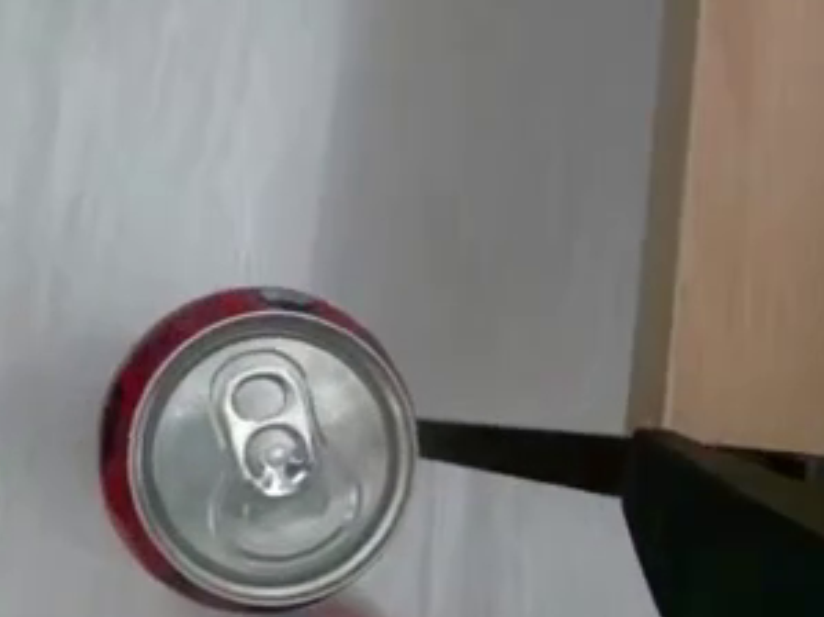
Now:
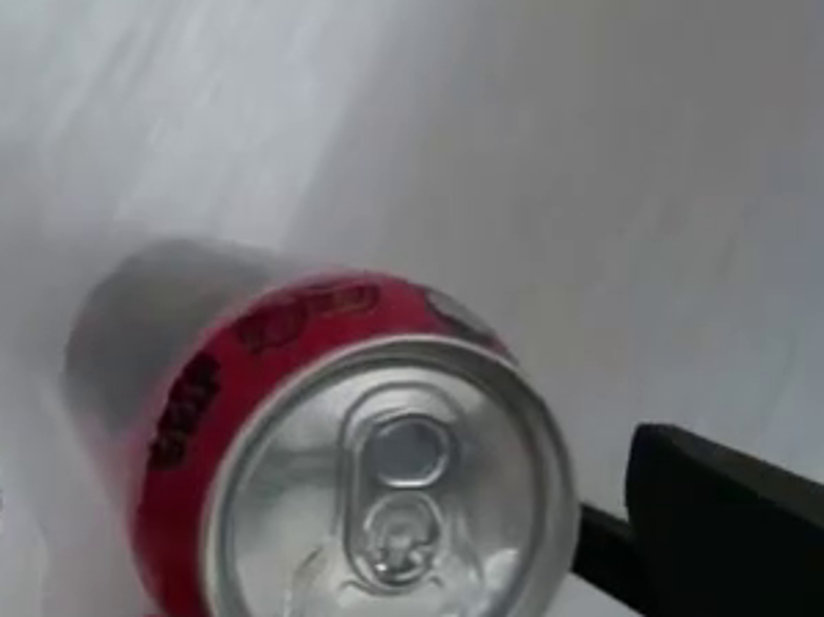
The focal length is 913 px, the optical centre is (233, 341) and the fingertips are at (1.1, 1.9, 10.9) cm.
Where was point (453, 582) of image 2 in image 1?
[335, 484]
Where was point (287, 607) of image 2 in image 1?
[214, 531]
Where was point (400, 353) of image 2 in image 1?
[238, 333]
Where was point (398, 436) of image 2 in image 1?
[252, 388]
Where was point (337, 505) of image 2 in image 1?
[224, 449]
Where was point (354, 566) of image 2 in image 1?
[251, 488]
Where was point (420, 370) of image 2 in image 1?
[261, 340]
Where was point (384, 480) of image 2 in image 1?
[251, 422]
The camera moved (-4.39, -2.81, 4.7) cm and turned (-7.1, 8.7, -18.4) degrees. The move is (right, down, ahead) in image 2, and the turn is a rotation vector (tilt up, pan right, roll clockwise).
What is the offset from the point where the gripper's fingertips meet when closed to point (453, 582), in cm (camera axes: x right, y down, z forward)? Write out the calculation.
Same point in image 1: (335, 484)
Lens distortion: small
With the camera's turn undone = (335, 484) rotated by (7.1, -8.7, 18.4) degrees = (166, 374)
Shift in x = 166 − 453 = -287 px
Pixels from centre = 166 − 233 = -67 px
Depth = (focal length × move right − pixels from centre × move ahead) / shift = (913 × (-4.39) − (-67) × 4.7) / (-287) = (-4008.07 − (-314.9)) / (-287) = -3693.17 / (-287) = 12.9 cm
Right of the camera = (x − centre x) × depth / focal length = (453 − 233) × 12.9 / 913 = 3.1 cm
Down from the camera = (y − centre y) × depth / focal length = (582 − 341) × 12.9 / 913 = 3.4 cm
From the fingertips = (right, down, depth) − fingertips = (3.1, 3.4, 12.9) − (1.1, 1.9, 10.9) = (2.0, 1.5, 2.0) cm
Between the fingers? no
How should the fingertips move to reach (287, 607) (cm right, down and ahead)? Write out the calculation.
Same point in image 1: (214, 531)
Lens distortion: small
With the camera's turn undone = (214, 531) rotated by (7.1, -8.7, 18.4) degrees = (36, 382)
Shift in x = 36 − 287 = -251 px
Pixels from centre = 36 − 233 = -197 px
Depth = (focal length × move right − pixels from centre × move ahead) / shift = (913 × (-4.39) − (-197) × 4.7) / (-251) = (-4008.07 − (-925.9)) / (-251) = -3082.17 / (-251) = 12.3 cm
Right of the camera = (x − centre x) × depth / focal length = (287 − 233) × 12.3 / 913 = 0.7 cm
Down from the camera = (y − centre y) × depth / focal length = (607 − 341) × 12.3 / 913 = 3.6 cm
From the fingertips = (right, down, depth) − fingertips = (0.7, 3.6, 12.3) − (1.1, 1.9, 10.9) = (-0.4, 1.7, 1.4) cm
Between the fingers? no
